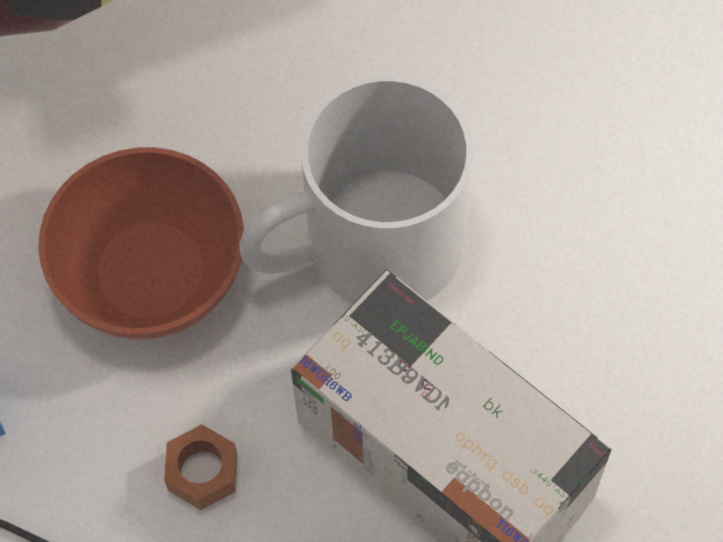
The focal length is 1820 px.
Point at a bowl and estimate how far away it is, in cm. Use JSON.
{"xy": [141, 242], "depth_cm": 90.7}
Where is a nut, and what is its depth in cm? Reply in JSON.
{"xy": [194, 445], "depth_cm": 85.6}
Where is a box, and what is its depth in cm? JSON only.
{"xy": [444, 424], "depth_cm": 79.3}
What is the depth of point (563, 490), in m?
0.78
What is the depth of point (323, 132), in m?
0.85
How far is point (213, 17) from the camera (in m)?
0.96
